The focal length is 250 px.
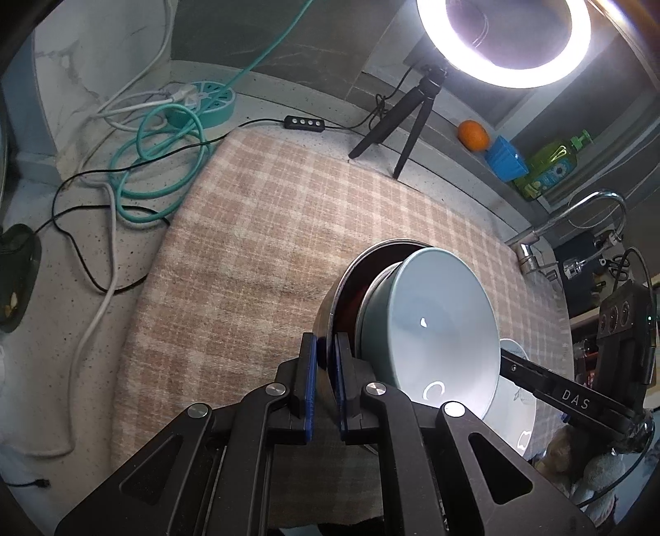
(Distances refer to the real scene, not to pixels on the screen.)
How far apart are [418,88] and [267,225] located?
0.941 feet

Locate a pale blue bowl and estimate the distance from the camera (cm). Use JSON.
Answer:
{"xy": [437, 326], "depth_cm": 13.9}

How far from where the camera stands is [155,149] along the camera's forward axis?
23.5cm

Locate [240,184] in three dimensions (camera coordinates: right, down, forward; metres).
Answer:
(-0.089, -0.095, 0.246)

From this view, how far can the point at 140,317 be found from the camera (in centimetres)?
16.2

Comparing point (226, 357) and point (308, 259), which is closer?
point (226, 357)

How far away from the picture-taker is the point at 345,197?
29.5 centimetres

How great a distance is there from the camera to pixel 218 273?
204mm

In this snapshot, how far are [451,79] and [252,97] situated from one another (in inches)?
16.83

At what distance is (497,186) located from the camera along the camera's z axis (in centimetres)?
47.9

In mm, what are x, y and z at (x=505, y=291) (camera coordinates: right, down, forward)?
(320, 32, 368)

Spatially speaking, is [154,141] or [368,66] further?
[368,66]

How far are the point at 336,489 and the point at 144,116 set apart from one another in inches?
21.32

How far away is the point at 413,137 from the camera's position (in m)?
0.337

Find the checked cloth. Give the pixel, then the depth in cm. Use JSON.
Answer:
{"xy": [264, 231], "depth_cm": 23.6}

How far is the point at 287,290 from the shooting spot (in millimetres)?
224

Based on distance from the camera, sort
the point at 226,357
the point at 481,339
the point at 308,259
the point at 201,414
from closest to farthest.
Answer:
the point at 201,414, the point at 481,339, the point at 226,357, the point at 308,259

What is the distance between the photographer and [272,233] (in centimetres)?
23.8

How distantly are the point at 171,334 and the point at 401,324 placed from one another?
16.8 cm
